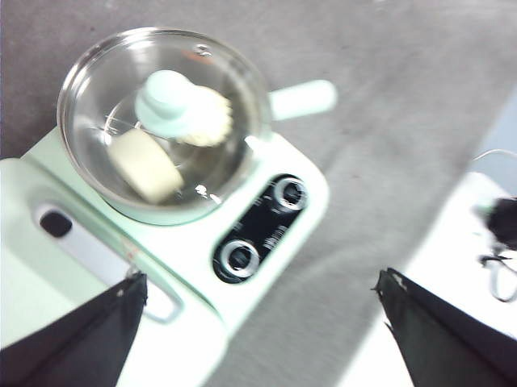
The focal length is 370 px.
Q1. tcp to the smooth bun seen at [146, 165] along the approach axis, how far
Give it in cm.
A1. 17.5 centimetres ahead.

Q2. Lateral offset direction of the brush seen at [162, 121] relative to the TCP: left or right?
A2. The brush seen at [162, 121]? left.

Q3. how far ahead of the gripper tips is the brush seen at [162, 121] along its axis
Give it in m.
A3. The brush seen at [162, 121] is 0.158 metres ahead.

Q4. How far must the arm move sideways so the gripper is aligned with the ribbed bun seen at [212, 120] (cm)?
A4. Something like 4.7 centimetres to the left.

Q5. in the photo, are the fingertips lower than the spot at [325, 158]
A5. Yes.

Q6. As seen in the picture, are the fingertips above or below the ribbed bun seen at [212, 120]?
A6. The fingertips appear below the ribbed bun seen at [212, 120] in the picture.

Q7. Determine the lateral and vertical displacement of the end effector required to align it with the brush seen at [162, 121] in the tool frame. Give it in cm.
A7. It's 7.3 centimetres to the left and 2.8 centimetres up in the gripper's frame.

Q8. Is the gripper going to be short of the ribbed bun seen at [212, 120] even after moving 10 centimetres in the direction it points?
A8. yes

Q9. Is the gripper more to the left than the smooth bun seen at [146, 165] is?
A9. no

